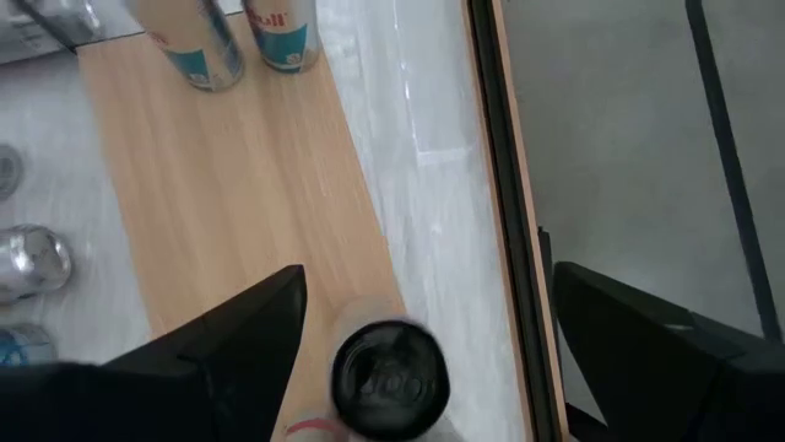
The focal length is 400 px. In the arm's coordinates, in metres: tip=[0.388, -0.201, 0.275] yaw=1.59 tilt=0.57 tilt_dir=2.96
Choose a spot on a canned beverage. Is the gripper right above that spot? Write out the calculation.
Canned beverage: at (26, 343)
Spot straight below the gripper: (367, 295)
Error right in the image ≈ -0.257 m
Error up in the image ≈ -0.037 m
Image right, in the arm's axes = (cos(yaw), sin(yaw)) = (cos(1.59), sin(1.59)) = (-0.019, 1.000)
Image up, in the arm's axes = (-sin(yaw), cos(yaw)) = (-1.000, -0.019)
Move = error right × image right + error up × image up = -0.257 × (-0.019, 1.000) + (-0.037) × (-1.000, -0.019) = (0.042, -0.256) m
Target = tip + move = (0.388, -0.201) + (0.042, -0.256) = (0.430, -0.457) m
Length of the move = √(0.042² + (-0.256)²) = 0.259 m
Lined up (within 0.02 m)? 0.259 ≥ 0.02, so no
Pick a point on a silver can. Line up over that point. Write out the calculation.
Silver can: at (33, 251)
Spot straight below the gripper: (367, 295)
Error right in the image ≈ -0.255 m
Error up in the image ≈ 0.031 m
Image right, in the arm's axes = (cos(yaw), sin(yaw)) = (cos(1.59), sin(1.59)) = (-0.019, 1.000)
Image up, in the arm's axes = (-sin(yaw), cos(yaw)) = (-1.000, -0.019)
Move = error right × image right + error up × image up = -0.255 × (-0.019, 1.000) + 0.031 × (-1.000, -0.019) = (-0.026, -0.256) m
Target = tip + move = (0.388, -0.201) + (-0.026, -0.256) = (0.362, -0.457) m
Length of the move = √((-0.026)² + (-0.256)²) = 0.257 m
Lined up before the move (within 0.02 m)? 0.257 ≥ 0.02, so no
